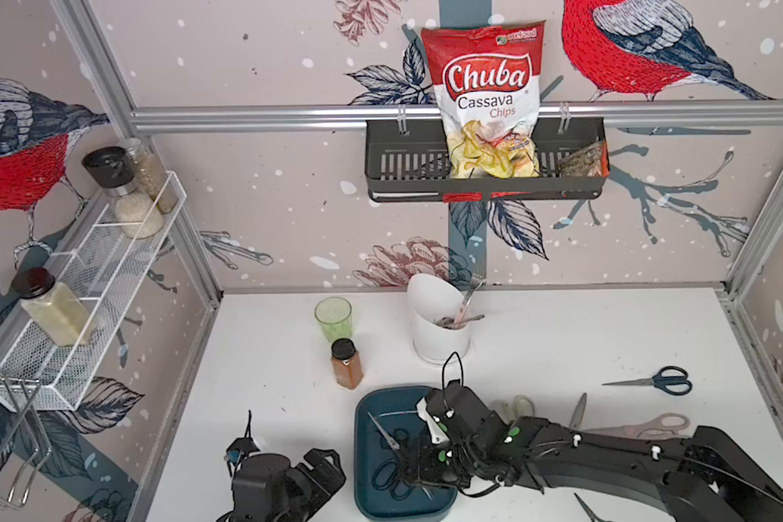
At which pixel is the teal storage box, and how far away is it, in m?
(382, 416), 1.006 m
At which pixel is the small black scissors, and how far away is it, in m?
(403, 474), 0.846 m
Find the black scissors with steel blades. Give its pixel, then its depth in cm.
(579, 412), 102.4 cm
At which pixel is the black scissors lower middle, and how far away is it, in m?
(403, 477), 0.845 m
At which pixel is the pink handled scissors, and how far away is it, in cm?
(662, 425), 100.0 cm
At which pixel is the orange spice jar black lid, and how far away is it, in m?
(348, 370), 1.028 m
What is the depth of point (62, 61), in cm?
84.5
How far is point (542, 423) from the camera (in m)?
0.659
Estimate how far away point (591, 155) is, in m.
0.893
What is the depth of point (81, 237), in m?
0.808
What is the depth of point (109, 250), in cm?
86.0
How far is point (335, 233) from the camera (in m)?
1.177
